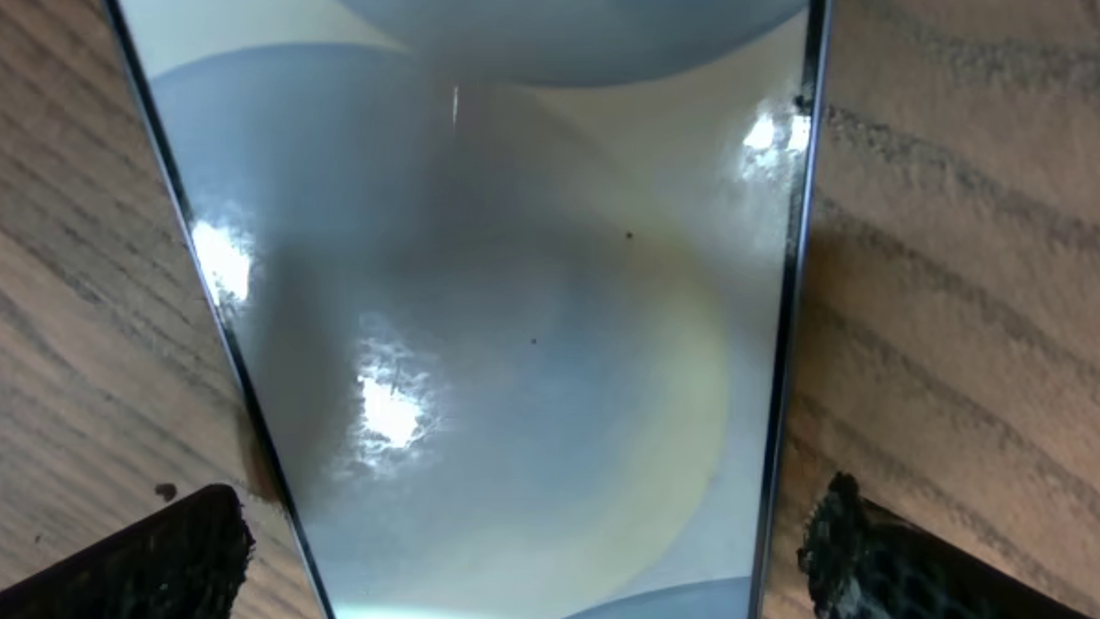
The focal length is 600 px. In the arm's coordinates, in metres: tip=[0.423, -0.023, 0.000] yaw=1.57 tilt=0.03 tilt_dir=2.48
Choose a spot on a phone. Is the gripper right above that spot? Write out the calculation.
Phone: at (489, 159)
Going straight down, the gripper lands at: (531, 519)
Gap right in the image ≈ -0.006 m
Gap up in the image ≈ 0.056 m
Image right, in the arm's axes = (cos(yaw), sin(yaw)) = (cos(1.57), sin(1.57)) = (0.001, 1.000)
Image up, in the arm's axes = (-sin(yaw), cos(yaw)) = (-1.000, 0.001)
Move = gap right × image right + gap up × image up = -0.006 × (0.001, 1.000) + 0.056 × (-1.000, 0.001) = (-0.056, -0.006) m
New position = tip + move = (0.423, -0.023) + (-0.056, -0.006) = (0.367, -0.029) m
Length of the move = √((-0.056)² + (-0.006)²) = 0.056 m
Lined up (within 0.02 m)? 0.056 ≥ 0.02, so no
